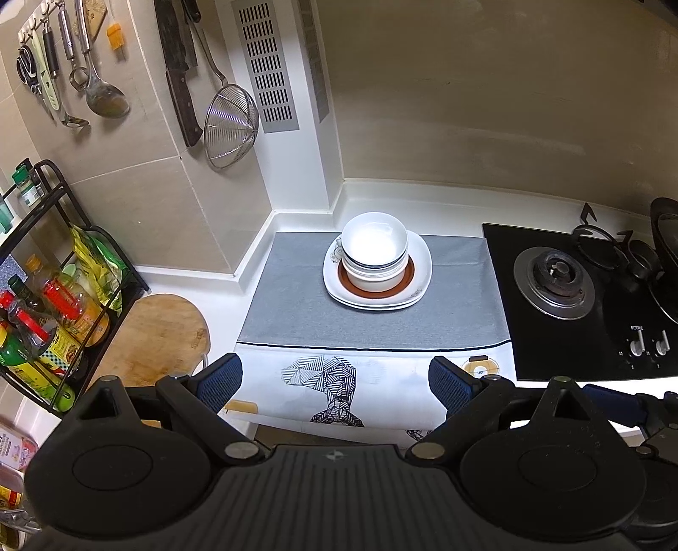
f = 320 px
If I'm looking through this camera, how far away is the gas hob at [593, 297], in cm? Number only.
51.0

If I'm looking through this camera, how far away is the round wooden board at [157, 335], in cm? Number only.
58.4

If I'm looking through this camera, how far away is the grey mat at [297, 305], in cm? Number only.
60.8

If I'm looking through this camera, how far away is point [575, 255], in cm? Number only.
59.3

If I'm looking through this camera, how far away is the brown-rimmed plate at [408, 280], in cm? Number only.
58.6

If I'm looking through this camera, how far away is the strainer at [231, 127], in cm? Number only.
47.1

